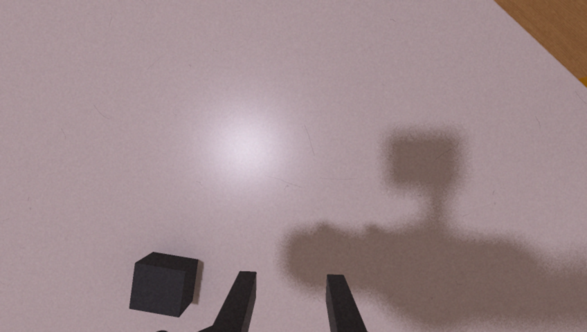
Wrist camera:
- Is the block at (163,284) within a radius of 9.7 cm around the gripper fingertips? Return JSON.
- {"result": false}
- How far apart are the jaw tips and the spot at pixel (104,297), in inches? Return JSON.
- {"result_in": 9.1}
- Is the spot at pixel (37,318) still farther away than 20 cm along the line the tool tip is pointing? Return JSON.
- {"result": false}
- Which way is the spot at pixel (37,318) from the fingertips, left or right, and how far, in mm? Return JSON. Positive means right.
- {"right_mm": -222}
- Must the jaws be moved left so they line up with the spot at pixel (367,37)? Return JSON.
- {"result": false}
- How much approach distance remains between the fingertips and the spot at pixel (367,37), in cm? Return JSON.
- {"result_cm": 15.4}
